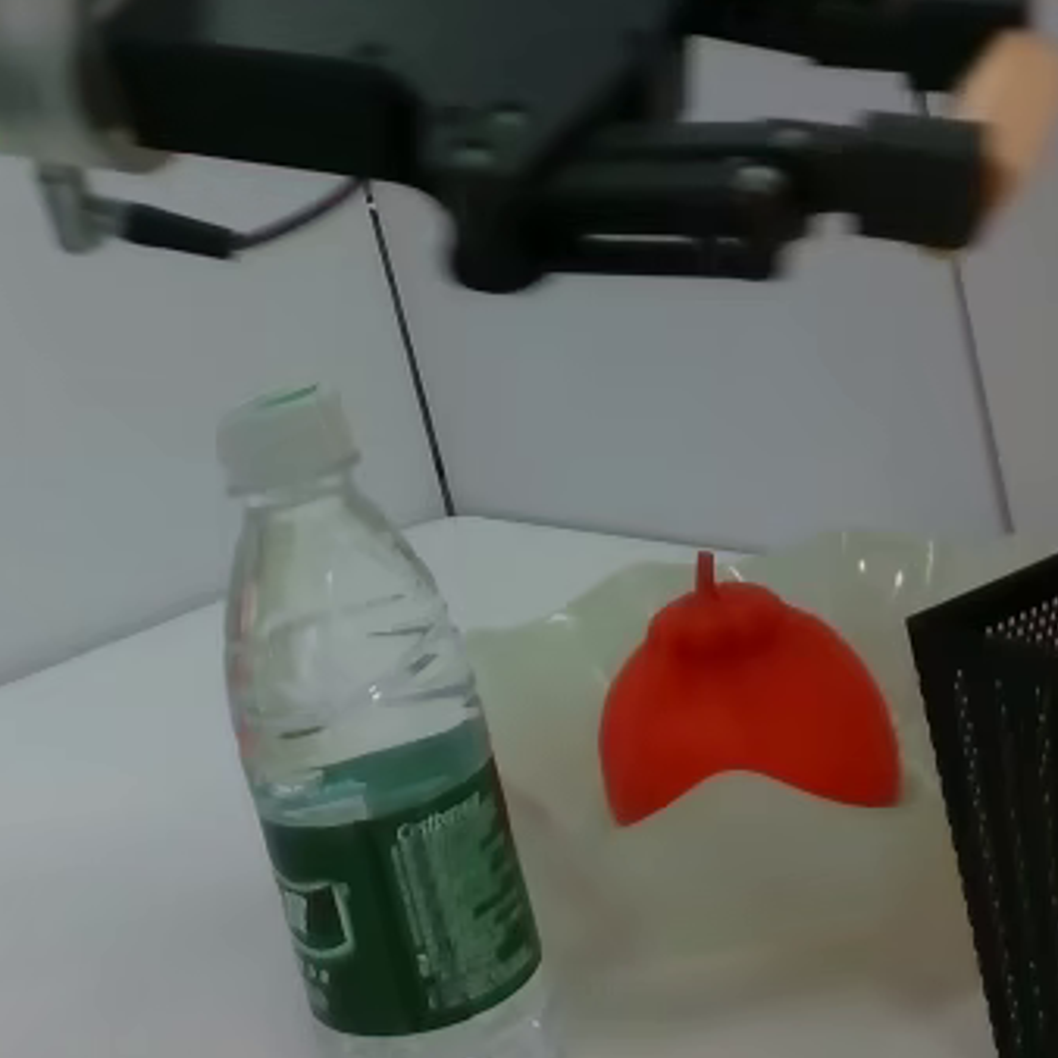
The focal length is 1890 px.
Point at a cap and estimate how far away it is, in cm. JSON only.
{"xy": [289, 436], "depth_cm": 43.3}
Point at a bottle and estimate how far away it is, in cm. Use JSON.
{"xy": [361, 727], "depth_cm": 43.3}
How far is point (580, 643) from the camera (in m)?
0.63
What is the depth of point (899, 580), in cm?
61.4
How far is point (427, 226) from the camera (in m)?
1.00
